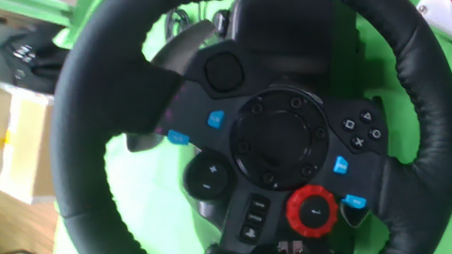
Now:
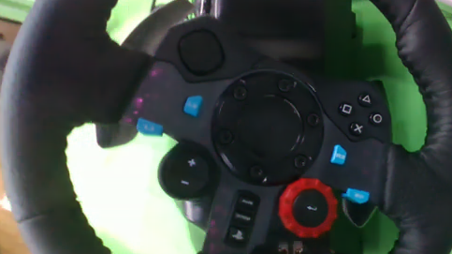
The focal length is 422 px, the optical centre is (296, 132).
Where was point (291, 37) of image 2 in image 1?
[300, 49]
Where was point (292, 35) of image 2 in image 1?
[301, 47]
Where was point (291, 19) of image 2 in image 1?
[301, 33]
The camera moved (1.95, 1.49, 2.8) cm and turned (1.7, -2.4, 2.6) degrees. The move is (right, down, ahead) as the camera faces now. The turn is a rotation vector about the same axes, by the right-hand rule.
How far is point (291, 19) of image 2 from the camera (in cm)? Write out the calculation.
Same point in image 1: (301, 33)
Lens distortion: small
With the camera's turn undone = (301, 33) rotated by (-1.7, 2.4, -2.6) degrees = (314, 45)
Parallax in y = 45 - 19 = 26 px
Pixels from centre = 45 - 132 = -87 px
Depth = (focal length * move down - pixels from centre * move ahead) / parallax = (422 * 1.49 - (-87) * 2.8) / 26 = (628.78 - (-243.6)) / 26 = 872.38 / 26 = 33.6 cm
